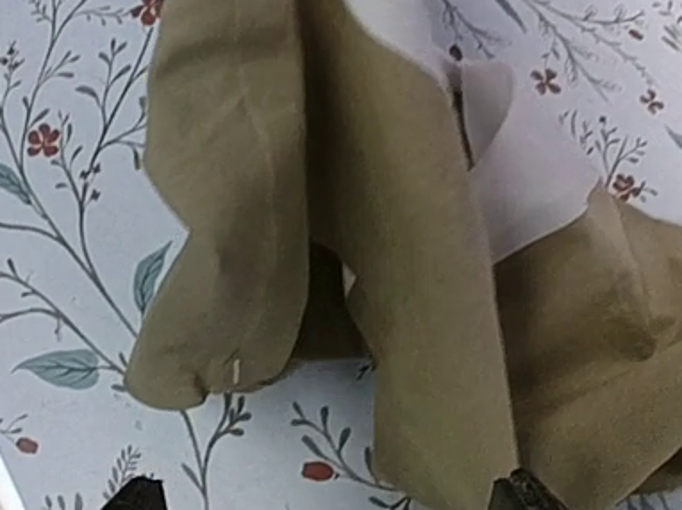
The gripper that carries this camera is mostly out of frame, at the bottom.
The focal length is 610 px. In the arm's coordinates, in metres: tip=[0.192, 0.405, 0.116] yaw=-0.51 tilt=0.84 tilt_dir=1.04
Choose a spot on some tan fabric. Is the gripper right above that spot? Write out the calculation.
Tan fabric: at (354, 180)
Spot straight below the gripper: (321, 471)
Error right in the picture: about 0.006 m
Error up in the picture: about 0.064 m
Picture right, in the arm's axes = (cos(yaw), sin(yaw)) = (cos(-0.51), sin(-0.51)) = (0.873, -0.488)
Picture up, in the arm's axes = (-sin(yaw), cos(yaw)) = (0.488, 0.873)
Move = error right * picture right + error up * picture up = 0.006 * (0.873, -0.488) + 0.064 * (0.488, 0.873) = (0.036, 0.053) m
Target = tip + move = (0.192, 0.405) + (0.036, 0.053) = (0.228, 0.458) m
Length of the move = sqrt(0.036^2 + 0.053^2) = 0.064 m
Lined up (within 0.02 m)? 0.064 >= 0.02, so no
